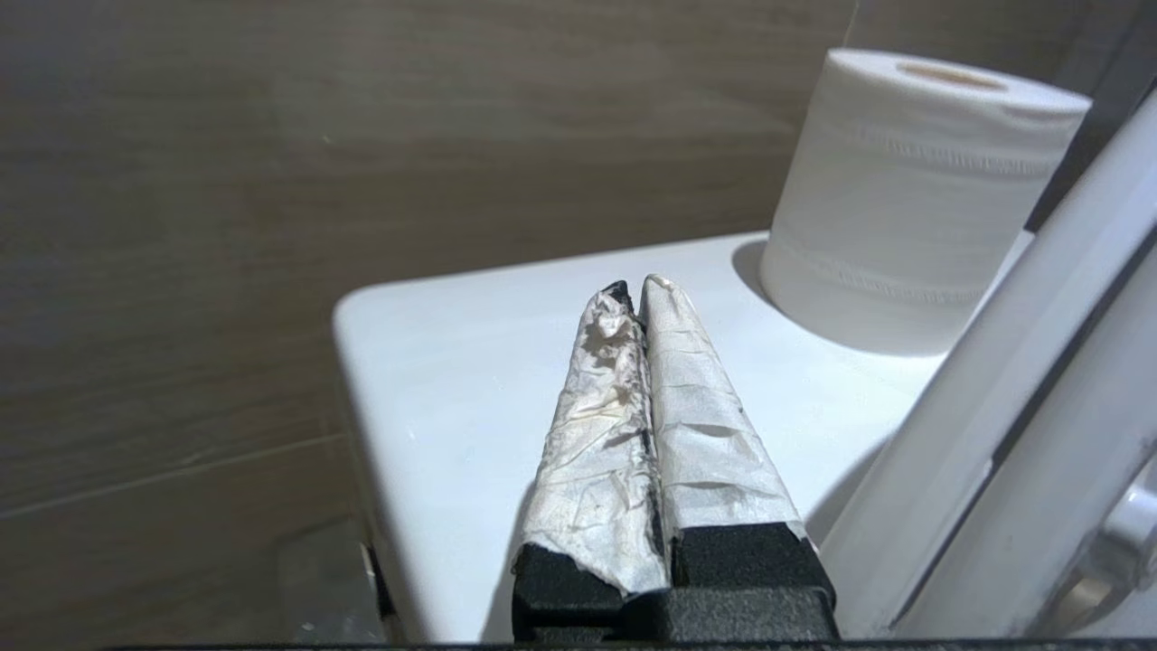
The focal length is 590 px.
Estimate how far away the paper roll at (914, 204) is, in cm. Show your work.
True size ≈ 8.4 cm
Opposite edges: (792, 166), (1015, 236)
Size in pixels = √((1015 - 792)² + (236 - 166)²) = 234 px
Distance from the camera = focal length × true size / size in pixels = 590 × 8.4 / 234 = 21.2 cm
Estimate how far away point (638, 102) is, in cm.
34.2
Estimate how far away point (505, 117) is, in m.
0.310
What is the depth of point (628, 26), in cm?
31.3
